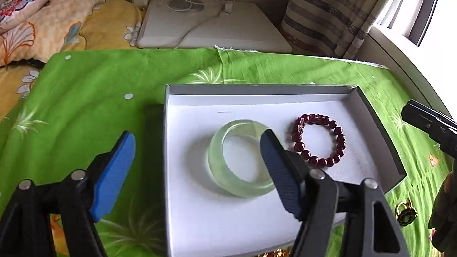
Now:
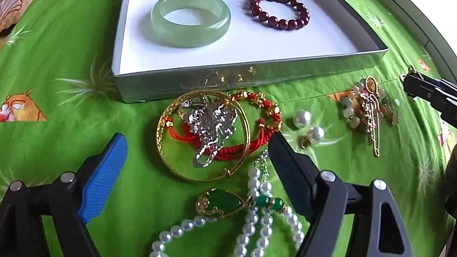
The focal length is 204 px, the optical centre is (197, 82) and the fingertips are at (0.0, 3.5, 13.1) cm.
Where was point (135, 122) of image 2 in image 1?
out of view
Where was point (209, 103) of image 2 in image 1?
out of view
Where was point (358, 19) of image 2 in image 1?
[385, 137]
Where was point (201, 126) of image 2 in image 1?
out of view
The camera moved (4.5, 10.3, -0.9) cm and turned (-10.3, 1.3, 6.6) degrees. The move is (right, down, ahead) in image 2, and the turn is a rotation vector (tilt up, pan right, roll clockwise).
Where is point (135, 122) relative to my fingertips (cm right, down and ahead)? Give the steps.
In image 1: out of view, so can't triangulate
Depth by eye ≈ 13.6 cm
Right of the camera ≈ -4.3 cm
Down from the camera ≈ 2.8 cm
From the fingertips = (right, down, depth) − fingertips = (-4.3, 2.8, 13.6) − (0.0, 3.5, 13.1) = (-4.3, -0.7, 0.5) cm
Is that point where the fingertips would close? maybe
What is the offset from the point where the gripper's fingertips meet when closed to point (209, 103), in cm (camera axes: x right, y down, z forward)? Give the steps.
In image 1: out of view, so can't triangulate
Depth by eye ≈ 13.7 cm
Right of the camera = (x − centre x) × depth ÷ focal length = (209 − 197) × 13.7 ÷ 204 = 0.8 cm
Down from the camera = (y − centre y) × depth ÷ focal length = (103 − 82) × 13.7 ÷ 204 = 1.4 cm
From the fingertips = (right, down, depth) − fingertips = (0.8, 1.4, 13.7) − (0.0, 3.5, 13.1) = (0.8, -2.1, 0.6) cm
Is that point where the fingertips would close? maybe
